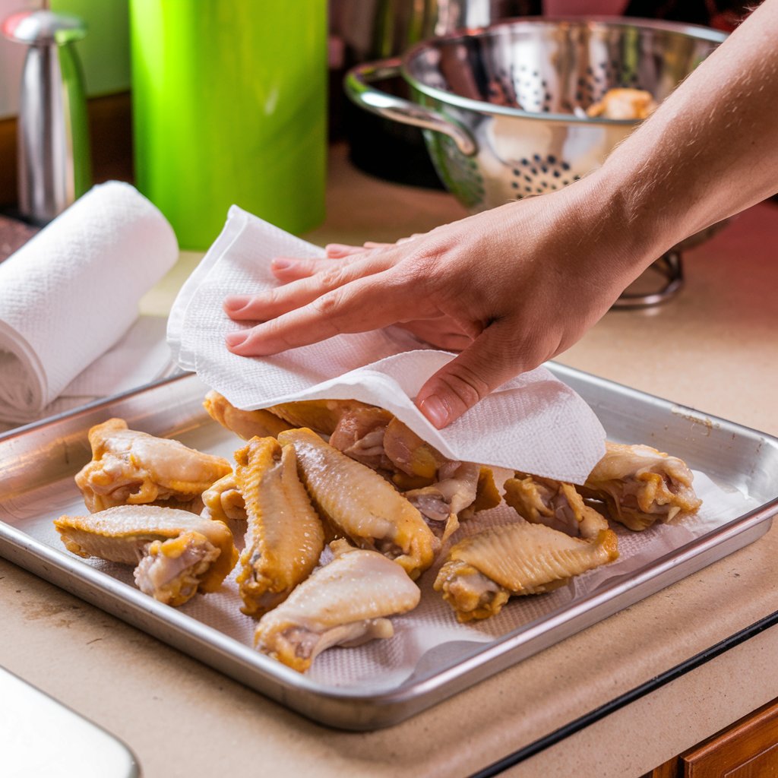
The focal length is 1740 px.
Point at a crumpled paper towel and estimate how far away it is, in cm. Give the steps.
Position in the image: (370, 368)
Edges: (181, 293), (597, 458)
Apparent span = sqrt((597 - 181)**2 + (458 - 293)**2) = 448 px
True span ~ 22.3 cm
Depth = focal length * true span / apparent span = 1740 * 22.3 / 448 = 86.6 cm
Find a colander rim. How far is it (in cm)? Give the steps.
Position in the image: (542, 21)
Edges: (404, 79), (726, 35)
Apparent span = sqrt((726 - 404)**2 + (79 - 35)**2) = 325 px
True span ~ 23.7 cm
Depth = focal length * true span / apparent span = 1740 * 23.7 / 325 = 126.9 cm
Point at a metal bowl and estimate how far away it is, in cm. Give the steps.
Position in the image: (529, 96)
Edges: (361, 105), (725, 37)
Apparent span = sqrt((725 - 361)**2 + (105 - 37)**2) = 370 px
True span ~ 27.2 cm
Depth = focal length * true span / apparent span = 1740 * 27.2 / 370 = 127.9 cm
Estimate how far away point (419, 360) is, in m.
0.86
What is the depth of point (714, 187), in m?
0.83
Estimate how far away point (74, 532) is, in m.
0.81
